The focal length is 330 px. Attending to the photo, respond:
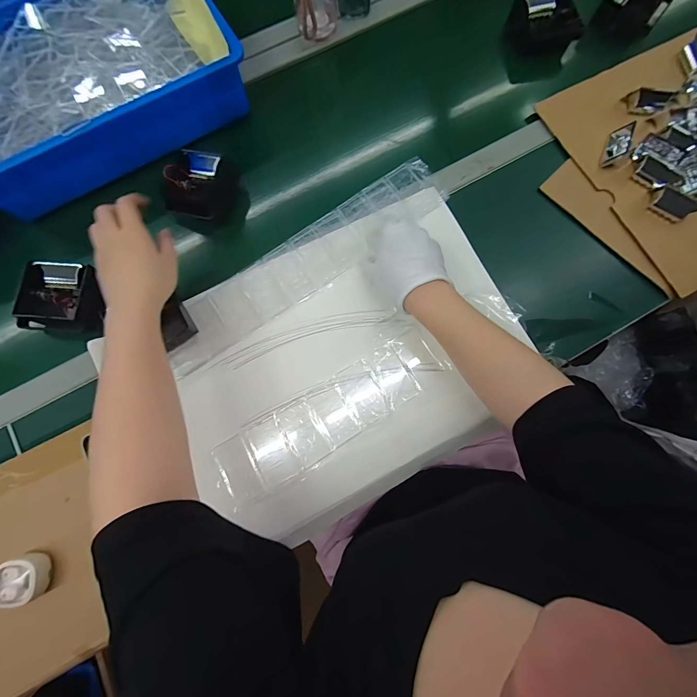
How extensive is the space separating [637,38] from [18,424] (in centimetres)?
120.6

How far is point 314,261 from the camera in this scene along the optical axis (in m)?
0.478

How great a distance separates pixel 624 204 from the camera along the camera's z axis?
488 mm

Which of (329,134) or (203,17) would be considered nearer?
(203,17)

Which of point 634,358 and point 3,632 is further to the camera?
point 634,358

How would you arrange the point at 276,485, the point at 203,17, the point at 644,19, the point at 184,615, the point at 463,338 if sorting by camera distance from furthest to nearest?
the point at 644,19, the point at 203,17, the point at 276,485, the point at 463,338, the point at 184,615

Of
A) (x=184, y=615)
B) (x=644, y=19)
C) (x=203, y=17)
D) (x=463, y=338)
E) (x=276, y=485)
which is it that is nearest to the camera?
(x=184, y=615)

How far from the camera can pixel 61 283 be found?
47.8 centimetres

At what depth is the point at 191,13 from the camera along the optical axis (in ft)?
1.605

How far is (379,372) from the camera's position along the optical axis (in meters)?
0.447

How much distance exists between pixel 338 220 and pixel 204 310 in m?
0.234

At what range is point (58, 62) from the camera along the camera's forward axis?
46.9 cm

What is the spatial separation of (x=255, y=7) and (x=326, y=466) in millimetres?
989

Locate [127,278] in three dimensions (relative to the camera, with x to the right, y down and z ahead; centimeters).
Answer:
(-23.5, -7.4, 35.2)

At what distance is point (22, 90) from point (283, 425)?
60.8 cm

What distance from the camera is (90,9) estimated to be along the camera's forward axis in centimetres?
48.0

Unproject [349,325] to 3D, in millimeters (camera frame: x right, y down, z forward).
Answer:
(1, -32, 477)

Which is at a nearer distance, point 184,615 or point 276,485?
point 184,615

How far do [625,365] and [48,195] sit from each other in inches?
41.05

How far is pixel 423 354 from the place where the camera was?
1.514 ft

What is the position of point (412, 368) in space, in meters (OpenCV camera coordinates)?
(0.091, 0.029, 0.465)

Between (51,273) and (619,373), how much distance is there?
1.017 meters

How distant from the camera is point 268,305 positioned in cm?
46.5
